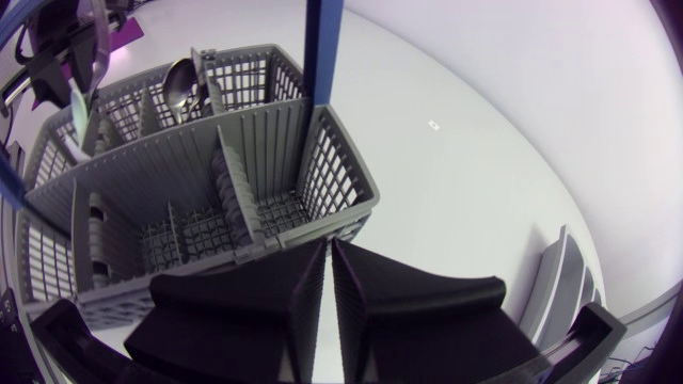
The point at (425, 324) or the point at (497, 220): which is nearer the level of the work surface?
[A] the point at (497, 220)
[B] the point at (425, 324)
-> A
